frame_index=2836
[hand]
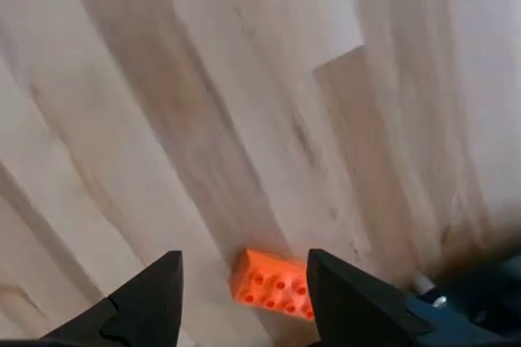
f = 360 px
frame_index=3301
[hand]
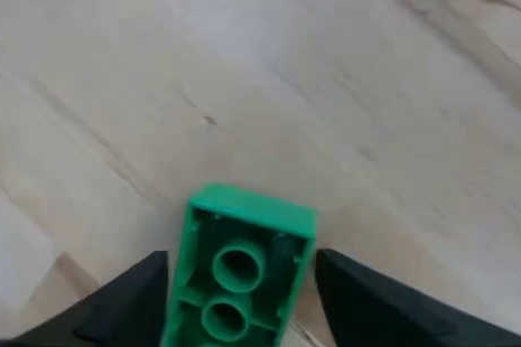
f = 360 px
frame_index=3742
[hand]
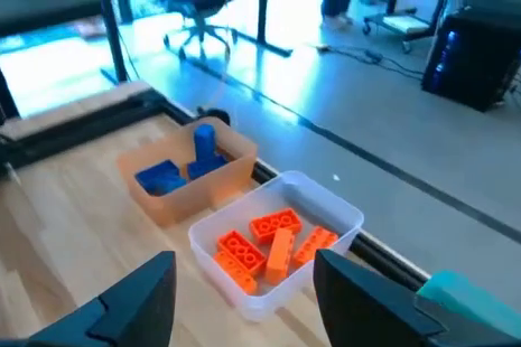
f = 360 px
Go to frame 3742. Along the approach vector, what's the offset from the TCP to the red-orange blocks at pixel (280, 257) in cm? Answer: The forward offset of the red-orange blocks at pixel (280, 257) from the gripper's fingertips along the gripper's axis is 28.9 cm.
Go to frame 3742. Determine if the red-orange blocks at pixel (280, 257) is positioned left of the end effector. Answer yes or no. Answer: No
